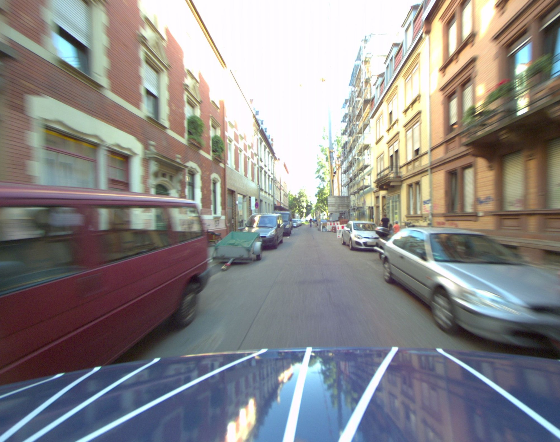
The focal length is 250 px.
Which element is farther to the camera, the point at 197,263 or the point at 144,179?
the point at 144,179

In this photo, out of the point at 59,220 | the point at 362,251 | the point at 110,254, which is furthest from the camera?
the point at 362,251

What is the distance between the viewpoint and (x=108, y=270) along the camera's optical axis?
12.6 feet

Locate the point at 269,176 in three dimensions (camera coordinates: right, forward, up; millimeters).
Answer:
(-1151, 36837, 6439)

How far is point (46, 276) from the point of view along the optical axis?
7.07ft

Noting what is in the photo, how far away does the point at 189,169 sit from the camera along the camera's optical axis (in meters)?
13.0

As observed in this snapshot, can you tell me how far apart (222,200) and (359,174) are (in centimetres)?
1768

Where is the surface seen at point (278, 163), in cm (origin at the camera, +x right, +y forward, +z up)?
(19, 4727, 1059)

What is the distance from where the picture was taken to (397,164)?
17.4 metres

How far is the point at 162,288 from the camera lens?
3230mm

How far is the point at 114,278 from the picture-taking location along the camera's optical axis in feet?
8.59

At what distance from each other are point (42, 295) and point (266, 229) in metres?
11.6

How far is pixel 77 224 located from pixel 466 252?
18.7ft

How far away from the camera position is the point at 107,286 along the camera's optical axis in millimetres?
2433

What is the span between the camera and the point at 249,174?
25.6 metres

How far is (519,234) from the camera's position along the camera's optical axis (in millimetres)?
6726

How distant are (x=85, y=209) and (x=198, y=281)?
2069 mm

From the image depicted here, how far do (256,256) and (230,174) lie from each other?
1073 cm

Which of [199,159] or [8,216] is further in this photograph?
[199,159]

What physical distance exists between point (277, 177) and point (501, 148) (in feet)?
133

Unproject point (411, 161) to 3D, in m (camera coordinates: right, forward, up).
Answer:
(7.87, 14.14, 3.52)

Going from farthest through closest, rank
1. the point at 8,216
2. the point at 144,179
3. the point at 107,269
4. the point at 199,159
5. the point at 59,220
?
the point at 199,159
the point at 144,179
the point at 107,269
the point at 59,220
the point at 8,216

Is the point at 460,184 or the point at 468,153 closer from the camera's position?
the point at 468,153
